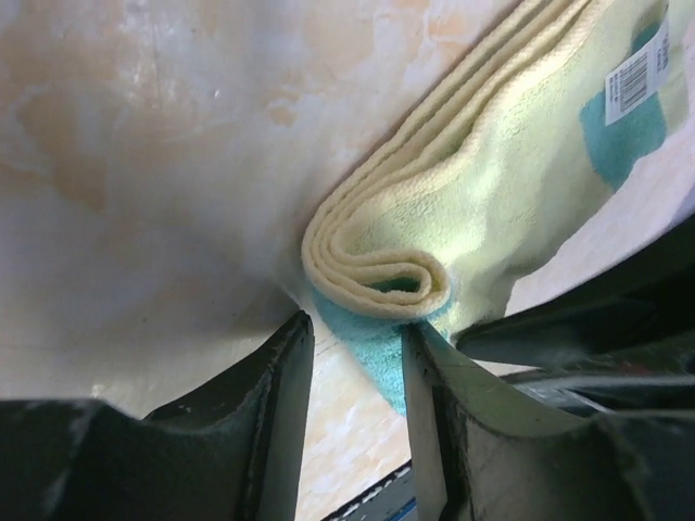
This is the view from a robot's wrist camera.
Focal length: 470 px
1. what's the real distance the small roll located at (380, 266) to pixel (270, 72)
Somewhere around 5.7 centimeters.
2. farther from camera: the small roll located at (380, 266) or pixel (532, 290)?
Pixel (532, 290) is deeper.
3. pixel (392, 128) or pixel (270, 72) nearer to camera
Going with pixel (270, 72).
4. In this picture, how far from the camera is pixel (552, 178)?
The camera is 19.3 centimeters from pixel (552, 178).
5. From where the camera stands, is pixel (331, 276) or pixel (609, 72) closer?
Pixel (331, 276) is the nearer one.
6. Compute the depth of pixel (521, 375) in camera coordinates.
Looks like 18.1 centimeters.
